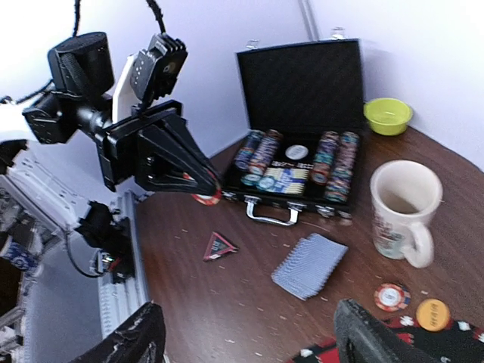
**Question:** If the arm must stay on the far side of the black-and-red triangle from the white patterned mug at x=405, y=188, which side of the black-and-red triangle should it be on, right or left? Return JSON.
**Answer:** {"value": "left"}

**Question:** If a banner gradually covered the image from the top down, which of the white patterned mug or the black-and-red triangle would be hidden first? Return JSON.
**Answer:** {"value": "the white patterned mug"}

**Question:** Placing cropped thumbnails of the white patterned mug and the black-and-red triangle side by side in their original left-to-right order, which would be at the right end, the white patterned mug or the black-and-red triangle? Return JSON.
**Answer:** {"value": "the white patterned mug"}

